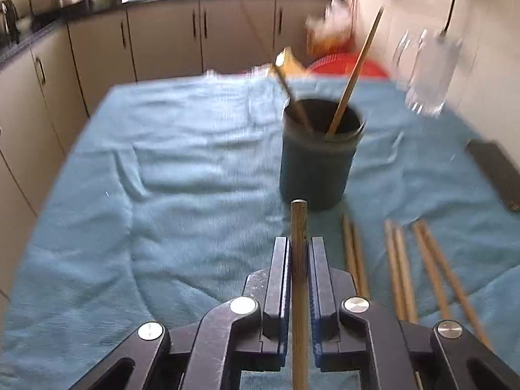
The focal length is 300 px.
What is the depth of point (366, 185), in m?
0.371
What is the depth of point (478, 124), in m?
0.641
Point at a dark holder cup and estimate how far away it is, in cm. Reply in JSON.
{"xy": [314, 163], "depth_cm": 28.7}
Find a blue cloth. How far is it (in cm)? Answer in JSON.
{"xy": [164, 207], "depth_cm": 31.0}
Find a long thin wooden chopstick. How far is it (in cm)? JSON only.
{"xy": [363, 55], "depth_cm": 30.0}
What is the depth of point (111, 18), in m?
1.124
